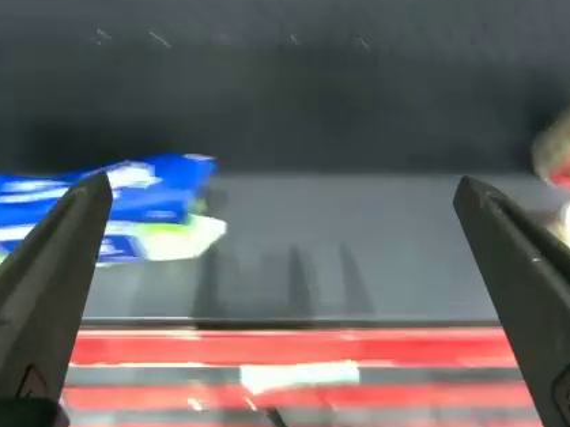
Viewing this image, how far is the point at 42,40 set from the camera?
44.5cm

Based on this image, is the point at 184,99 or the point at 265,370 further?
the point at 184,99

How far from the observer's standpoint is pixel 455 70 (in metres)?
0.502

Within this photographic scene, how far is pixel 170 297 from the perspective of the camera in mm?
349

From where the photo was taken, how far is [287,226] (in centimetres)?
39.2

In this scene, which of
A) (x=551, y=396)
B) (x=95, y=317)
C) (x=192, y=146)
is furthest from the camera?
(x=192, y=146)

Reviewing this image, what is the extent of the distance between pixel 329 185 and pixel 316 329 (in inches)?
5.24

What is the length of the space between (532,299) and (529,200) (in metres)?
0.379

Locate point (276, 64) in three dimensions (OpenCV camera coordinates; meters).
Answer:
(-0.010, -0.159, 0.477)

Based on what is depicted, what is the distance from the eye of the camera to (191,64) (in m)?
0.465

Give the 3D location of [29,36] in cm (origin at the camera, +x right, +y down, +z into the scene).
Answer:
(-26.5, -18.4, 43.9)

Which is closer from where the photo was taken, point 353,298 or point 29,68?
point 353,298

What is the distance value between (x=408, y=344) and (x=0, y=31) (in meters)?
0.493

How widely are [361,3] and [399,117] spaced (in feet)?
0.385

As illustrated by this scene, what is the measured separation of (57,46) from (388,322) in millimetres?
427

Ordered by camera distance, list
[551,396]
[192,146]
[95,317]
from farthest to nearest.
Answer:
1. [192,146]
2. [95,317]
3. [551,396]

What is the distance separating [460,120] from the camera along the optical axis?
471 mm

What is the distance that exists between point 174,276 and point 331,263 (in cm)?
13.0

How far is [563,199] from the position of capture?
1.419 feet

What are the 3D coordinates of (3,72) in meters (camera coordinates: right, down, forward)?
(-0.290, -0.145, 0.435)

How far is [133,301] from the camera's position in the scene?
344 mm

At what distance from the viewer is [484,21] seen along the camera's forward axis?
45.9cm

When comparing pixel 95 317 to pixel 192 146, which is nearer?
pixel 95 317
